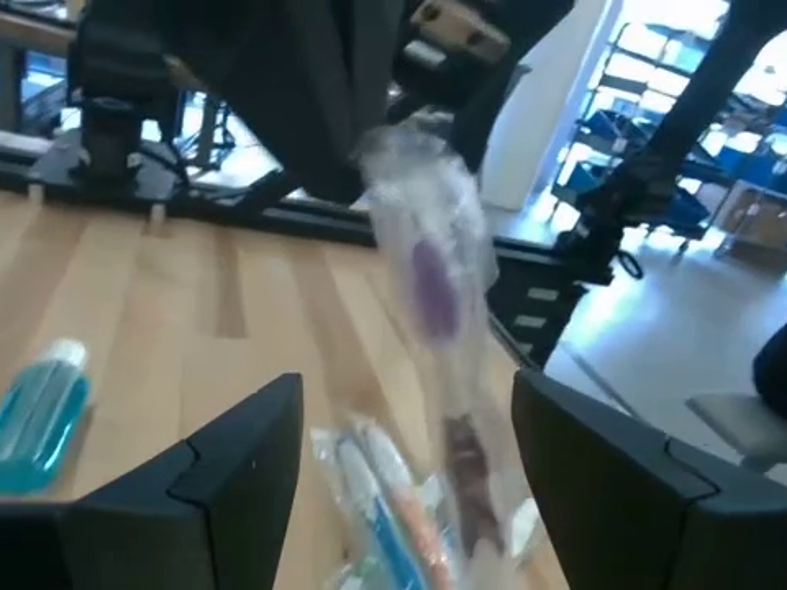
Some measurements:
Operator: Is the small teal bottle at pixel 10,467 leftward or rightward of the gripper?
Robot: left
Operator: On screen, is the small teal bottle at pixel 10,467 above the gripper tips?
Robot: no
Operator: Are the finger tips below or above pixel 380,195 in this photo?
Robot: below
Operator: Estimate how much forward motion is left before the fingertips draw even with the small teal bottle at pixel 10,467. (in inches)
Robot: 3.4
